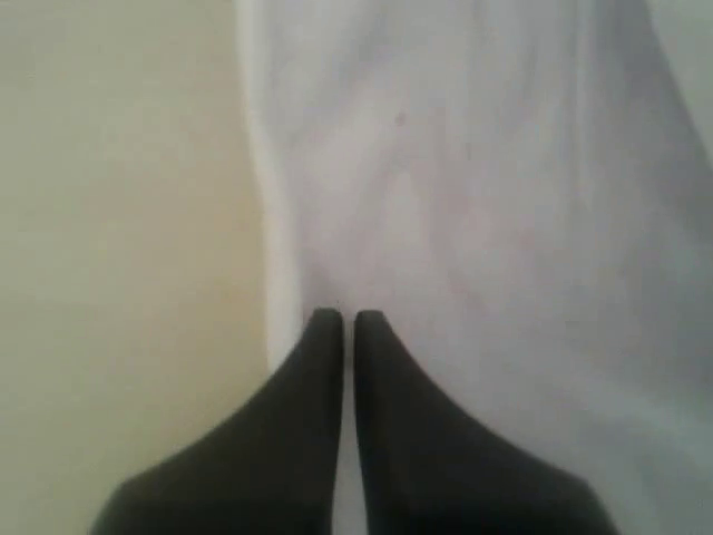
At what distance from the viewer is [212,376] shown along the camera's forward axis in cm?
14.6

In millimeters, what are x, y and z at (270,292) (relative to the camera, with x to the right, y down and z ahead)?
(-23, 14, 150)

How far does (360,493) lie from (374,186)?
3.34 inches

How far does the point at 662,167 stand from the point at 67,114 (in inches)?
7.04

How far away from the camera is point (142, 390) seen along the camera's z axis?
0.141 meters

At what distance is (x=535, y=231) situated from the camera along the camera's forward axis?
17.0 centimetres

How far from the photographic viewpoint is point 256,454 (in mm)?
64

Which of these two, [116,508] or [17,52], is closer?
[116,508]

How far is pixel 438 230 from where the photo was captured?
0.163 meters

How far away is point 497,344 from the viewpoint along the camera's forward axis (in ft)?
0.541

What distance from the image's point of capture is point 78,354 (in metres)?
0.138

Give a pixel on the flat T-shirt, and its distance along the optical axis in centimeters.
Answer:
(480,201), 16.6 centimeters

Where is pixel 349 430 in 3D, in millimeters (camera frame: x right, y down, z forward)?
(-1, 51, 150)

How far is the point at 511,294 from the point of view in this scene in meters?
0.167

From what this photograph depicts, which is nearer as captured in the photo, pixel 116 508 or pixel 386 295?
pixel 116 508

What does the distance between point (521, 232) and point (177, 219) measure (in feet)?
0.331

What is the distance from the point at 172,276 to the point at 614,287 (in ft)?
0.438

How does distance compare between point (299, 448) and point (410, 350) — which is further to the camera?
point (410, 350)
